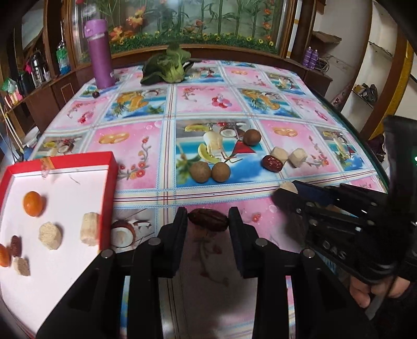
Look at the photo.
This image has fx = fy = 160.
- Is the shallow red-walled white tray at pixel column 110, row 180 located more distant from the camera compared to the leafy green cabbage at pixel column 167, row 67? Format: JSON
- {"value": false}
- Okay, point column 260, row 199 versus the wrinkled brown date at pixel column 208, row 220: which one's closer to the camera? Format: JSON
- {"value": "wrinkled brown date at pixel column 208, row 220"}
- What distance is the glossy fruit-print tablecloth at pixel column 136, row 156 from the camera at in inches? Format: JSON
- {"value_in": 7.7}
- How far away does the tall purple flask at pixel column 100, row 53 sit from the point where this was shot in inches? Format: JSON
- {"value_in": 10.5}
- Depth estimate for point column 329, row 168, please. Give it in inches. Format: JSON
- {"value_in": 8.4}
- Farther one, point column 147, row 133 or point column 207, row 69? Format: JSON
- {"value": "point column 207, row 69"}
